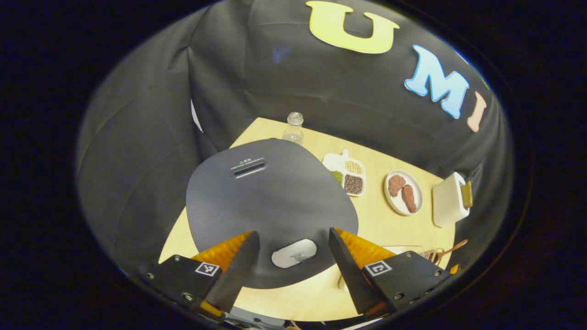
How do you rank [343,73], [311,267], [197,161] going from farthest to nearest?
[197,161] > [343,73] > [311,267]

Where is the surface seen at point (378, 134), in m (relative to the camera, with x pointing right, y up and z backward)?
(0.423, 0.196, -0.632)

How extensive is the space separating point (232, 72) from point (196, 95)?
29.0 cm

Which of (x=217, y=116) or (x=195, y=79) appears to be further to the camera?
(x=217, y=116)

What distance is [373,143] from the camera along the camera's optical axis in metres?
0.690

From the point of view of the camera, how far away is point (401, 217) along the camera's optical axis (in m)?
0.439

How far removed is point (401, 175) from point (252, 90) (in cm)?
84.9

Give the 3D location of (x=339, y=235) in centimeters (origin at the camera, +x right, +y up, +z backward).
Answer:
(4.8, -8.0, -13.3)

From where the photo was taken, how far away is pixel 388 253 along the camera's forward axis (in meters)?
0.080

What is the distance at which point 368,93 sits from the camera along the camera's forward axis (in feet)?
1.568

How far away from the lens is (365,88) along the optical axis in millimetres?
464

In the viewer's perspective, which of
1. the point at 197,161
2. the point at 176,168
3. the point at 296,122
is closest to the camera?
the point at 296,122

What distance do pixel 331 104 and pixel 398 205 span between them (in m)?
0.564

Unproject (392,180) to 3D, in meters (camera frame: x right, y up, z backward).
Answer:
(0.427, -0.059, -0.529)

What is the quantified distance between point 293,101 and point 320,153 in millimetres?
303

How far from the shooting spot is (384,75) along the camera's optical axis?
0.384 m

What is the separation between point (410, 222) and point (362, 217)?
10.12 inches

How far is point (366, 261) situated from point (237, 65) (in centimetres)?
81.8

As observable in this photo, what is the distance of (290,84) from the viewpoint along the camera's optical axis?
541 millimetres

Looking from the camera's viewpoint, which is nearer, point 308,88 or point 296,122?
point 296,122

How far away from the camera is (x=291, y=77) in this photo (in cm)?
51.2

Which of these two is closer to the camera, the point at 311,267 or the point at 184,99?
the point at 311,267

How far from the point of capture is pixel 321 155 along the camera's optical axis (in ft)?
1.990
